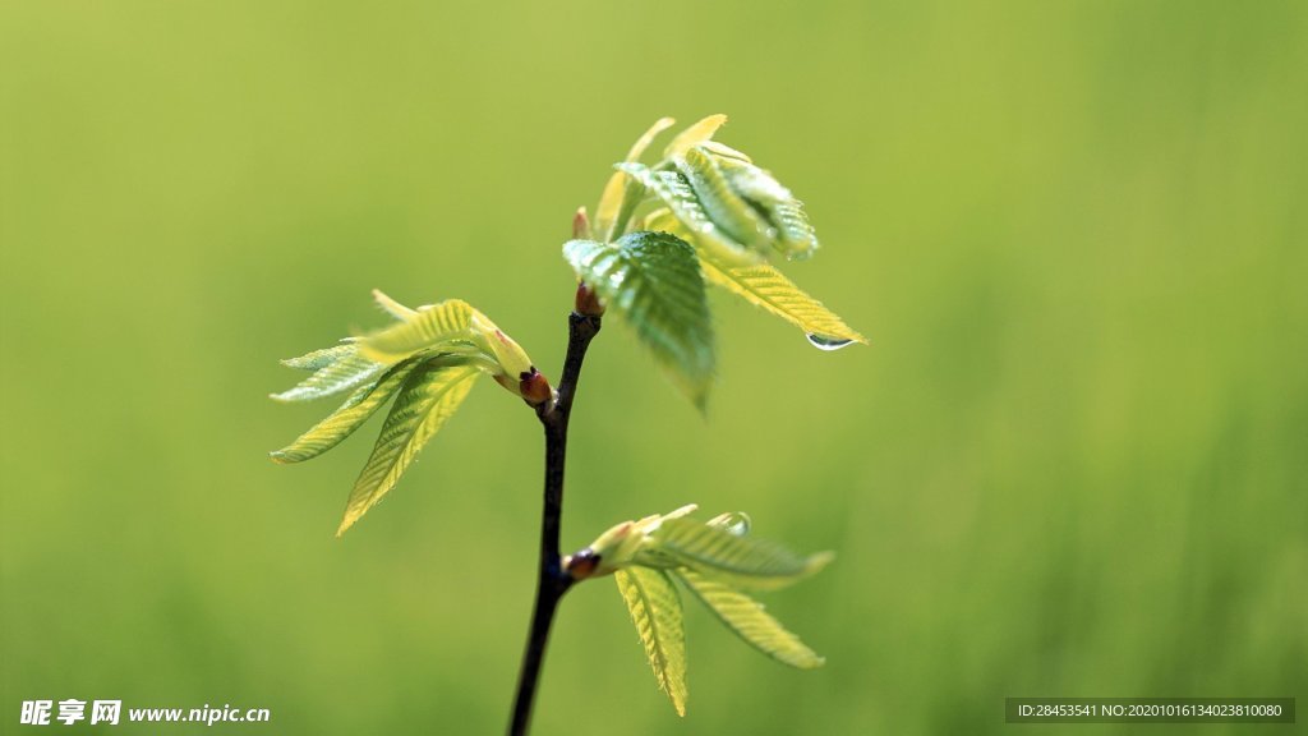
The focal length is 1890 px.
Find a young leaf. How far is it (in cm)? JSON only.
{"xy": [765, 291], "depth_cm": 20.7}
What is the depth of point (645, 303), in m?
0.179
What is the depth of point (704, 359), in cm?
17.3
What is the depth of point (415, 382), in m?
0.205
